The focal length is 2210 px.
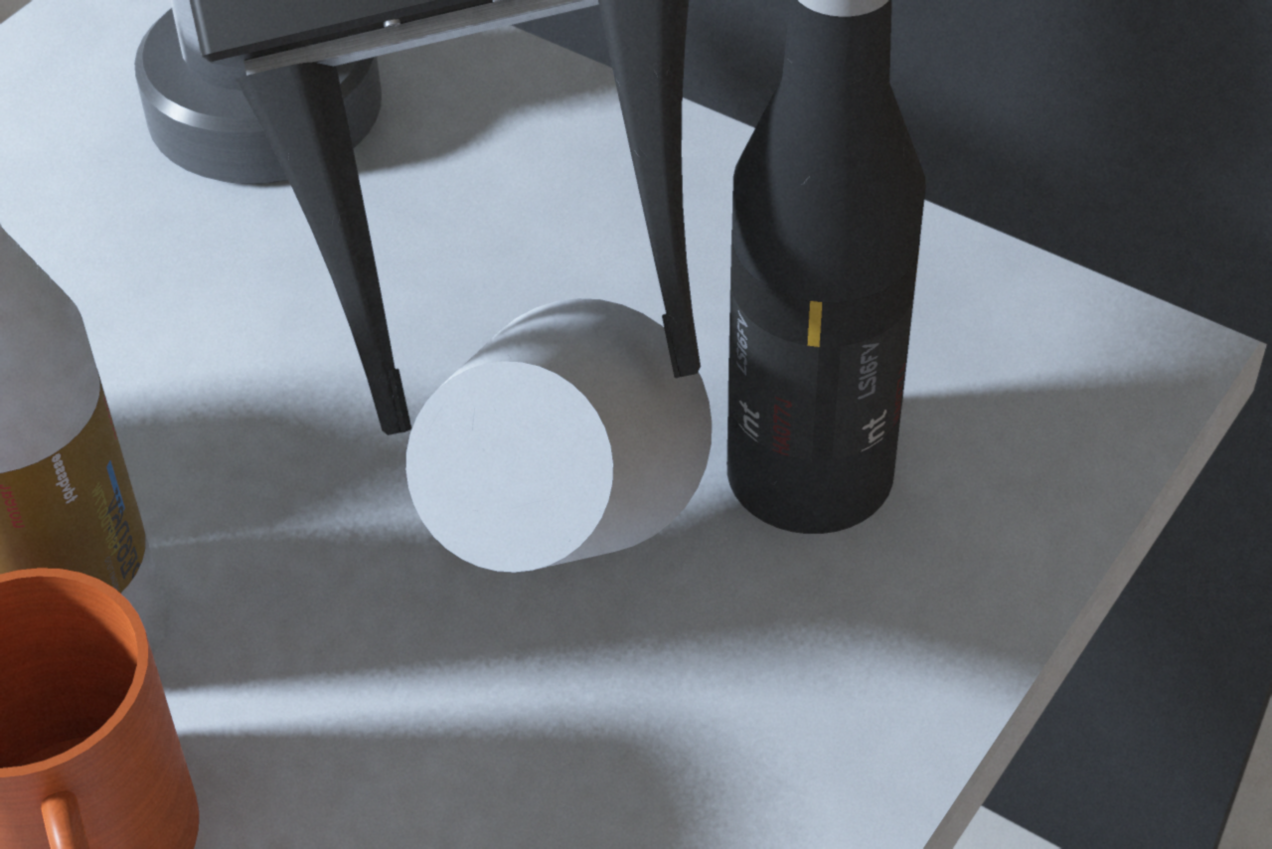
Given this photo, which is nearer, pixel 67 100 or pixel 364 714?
pixel 364 714

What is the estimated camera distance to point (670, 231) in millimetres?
659

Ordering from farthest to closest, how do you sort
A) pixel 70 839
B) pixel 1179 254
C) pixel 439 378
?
pixel 1179 254 → pixel 439 378 → pixel 70 839

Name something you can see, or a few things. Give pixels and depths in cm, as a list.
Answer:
- cup (559,439): 62.3 cm

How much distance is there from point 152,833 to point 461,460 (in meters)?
0.150

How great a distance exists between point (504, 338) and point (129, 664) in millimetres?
151

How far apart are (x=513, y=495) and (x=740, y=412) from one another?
141 millimetres

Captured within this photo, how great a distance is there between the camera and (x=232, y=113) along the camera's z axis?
2.859 feet

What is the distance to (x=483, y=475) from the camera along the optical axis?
24.70 inches

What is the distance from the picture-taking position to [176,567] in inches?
30.17

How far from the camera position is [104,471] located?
675 millimetres

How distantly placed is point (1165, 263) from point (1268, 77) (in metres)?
0.137

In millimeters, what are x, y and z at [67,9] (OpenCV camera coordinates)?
(-251, -183, 973)

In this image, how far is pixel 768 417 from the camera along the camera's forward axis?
2.406 ft

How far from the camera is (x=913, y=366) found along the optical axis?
823mm

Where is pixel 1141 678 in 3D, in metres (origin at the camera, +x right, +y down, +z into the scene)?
(0.311, 0.156, 1.358)

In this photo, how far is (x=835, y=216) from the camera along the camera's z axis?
2.174 feet

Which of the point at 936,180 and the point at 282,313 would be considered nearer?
the point at 282,313
